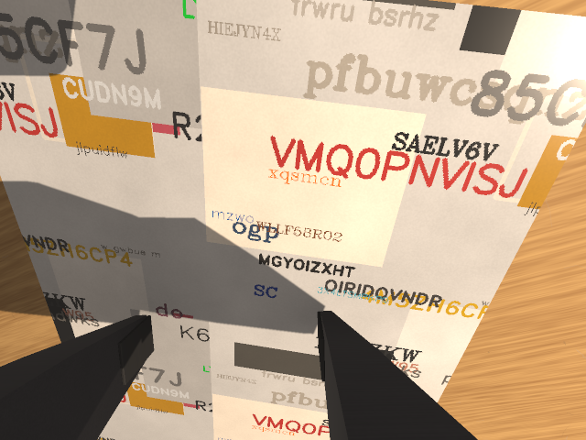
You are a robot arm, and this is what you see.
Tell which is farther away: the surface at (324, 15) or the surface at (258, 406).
the surface at (258, 406)

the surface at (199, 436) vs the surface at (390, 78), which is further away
the surface at (199, 436)

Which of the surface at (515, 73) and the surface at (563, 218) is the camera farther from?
the surface at (563, 218)

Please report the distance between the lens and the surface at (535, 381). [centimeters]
around 15.7 cm

